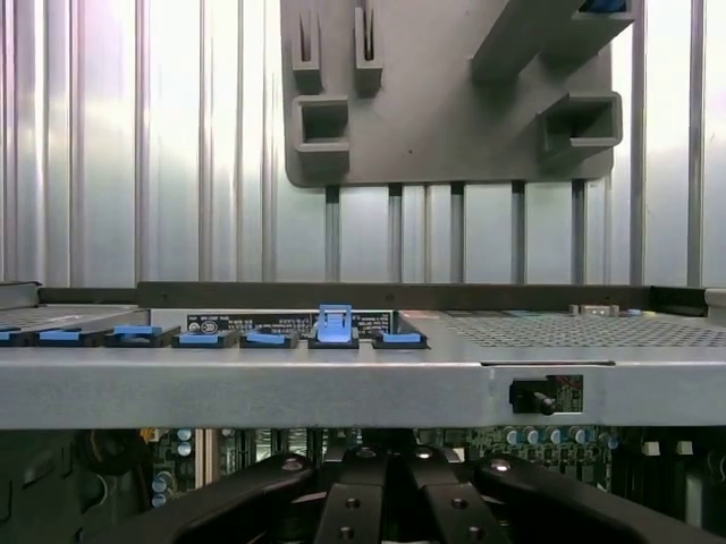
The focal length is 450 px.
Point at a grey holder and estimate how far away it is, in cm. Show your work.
Location: (410, 91)
Endpoints: (285, 92), (611, 92)
Size in pixels = 611 - 285 = 326 px
Actual size ≈ 19.0 cm
Depth = focal length × actual size / size in pixels = 450 × 19.0 / 326 = 26.2 cm
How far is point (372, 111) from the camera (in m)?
0.28
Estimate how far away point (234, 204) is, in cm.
28.1
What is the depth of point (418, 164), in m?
0.28
